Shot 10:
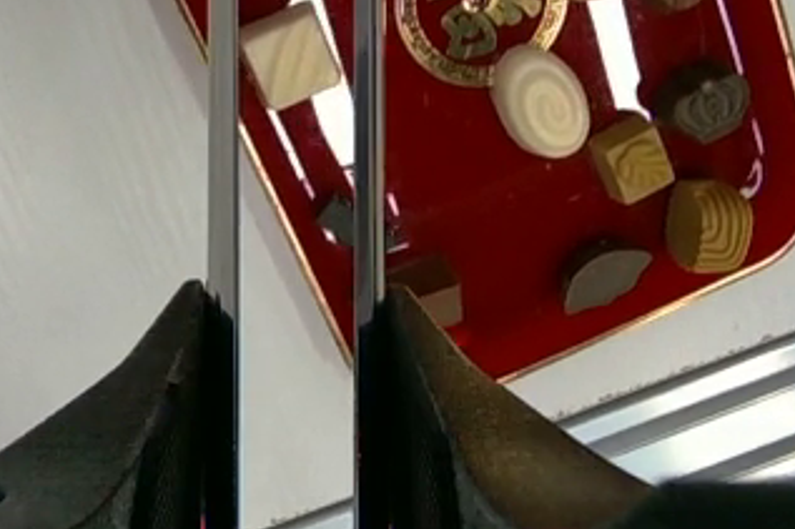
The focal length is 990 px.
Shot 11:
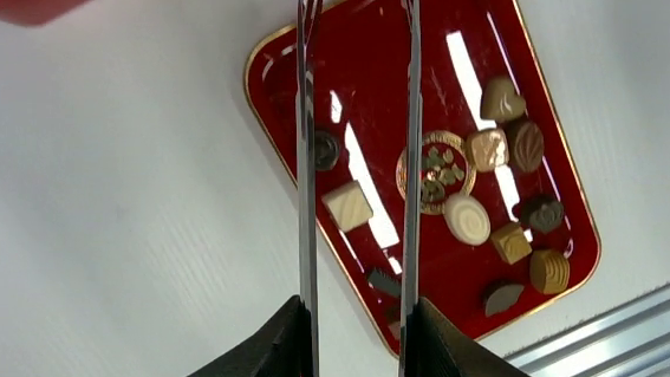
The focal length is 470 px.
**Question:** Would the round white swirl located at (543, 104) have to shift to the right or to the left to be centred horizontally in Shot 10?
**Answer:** Left

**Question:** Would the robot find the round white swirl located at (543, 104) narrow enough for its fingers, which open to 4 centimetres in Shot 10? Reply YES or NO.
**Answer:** YES

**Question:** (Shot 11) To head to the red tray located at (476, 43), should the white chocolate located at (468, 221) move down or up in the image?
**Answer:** Up

